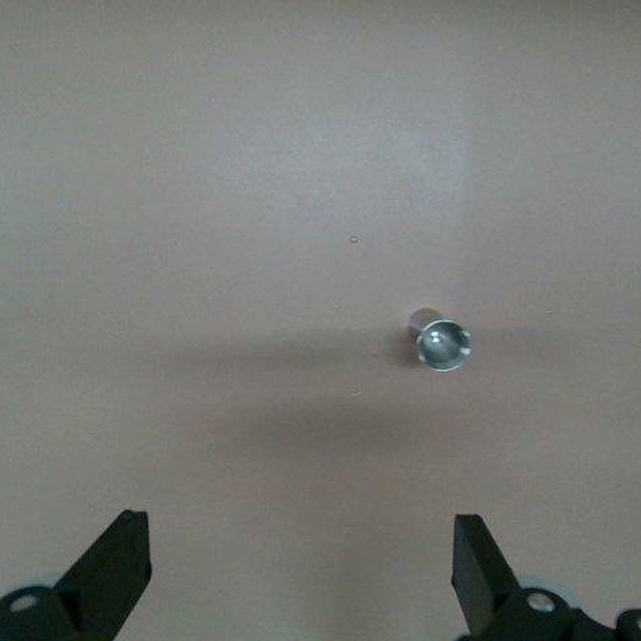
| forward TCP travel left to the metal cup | 13 inches. |
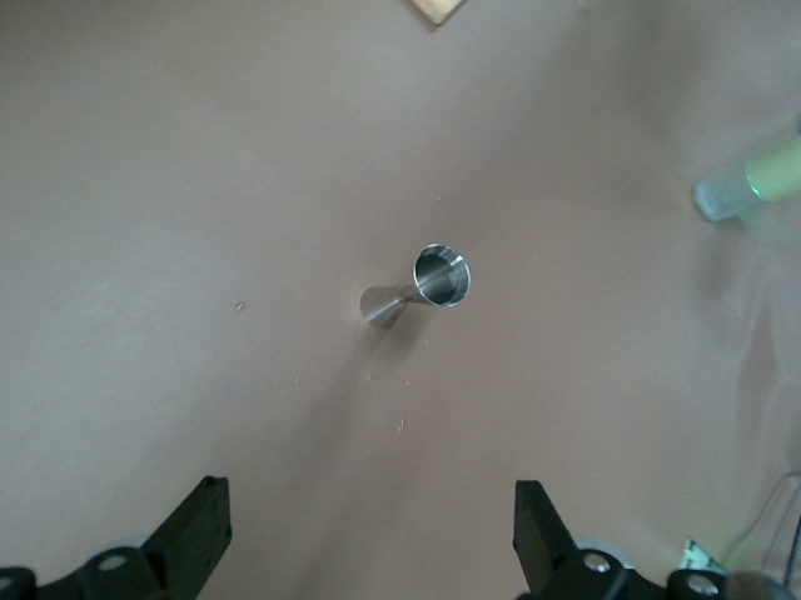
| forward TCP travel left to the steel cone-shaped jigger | 9 inches. |
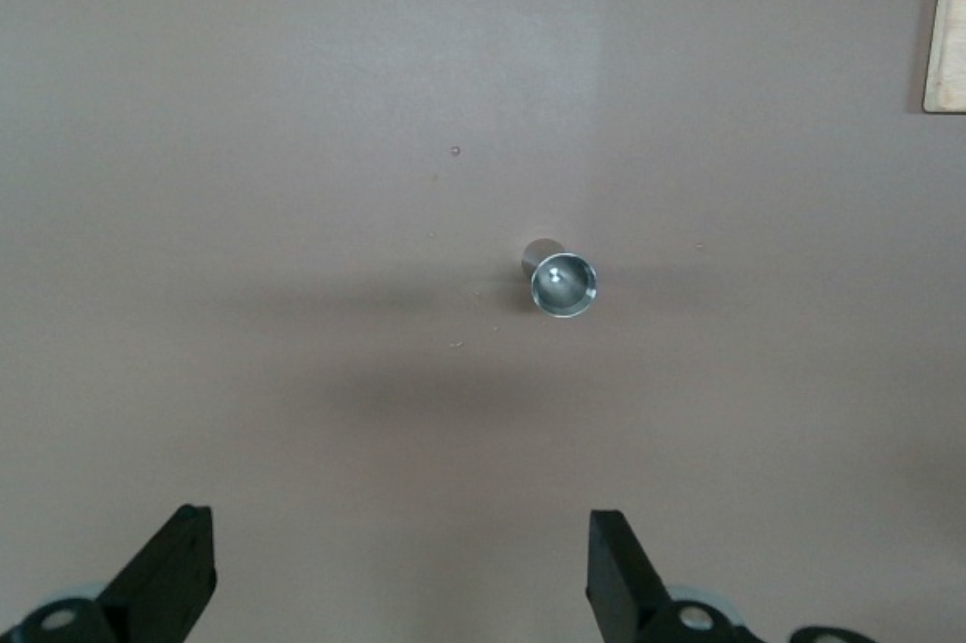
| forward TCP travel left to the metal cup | 13 inches. |
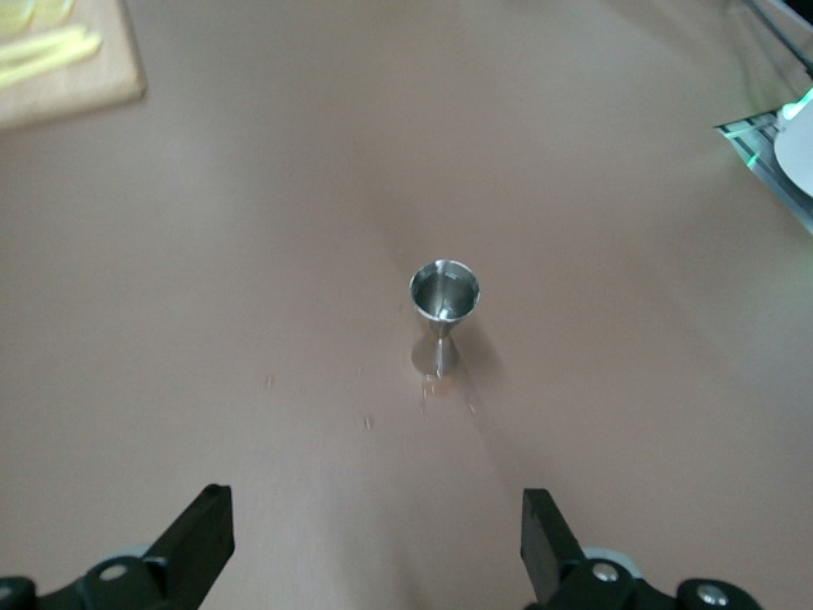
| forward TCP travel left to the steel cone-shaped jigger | 8 inches. |
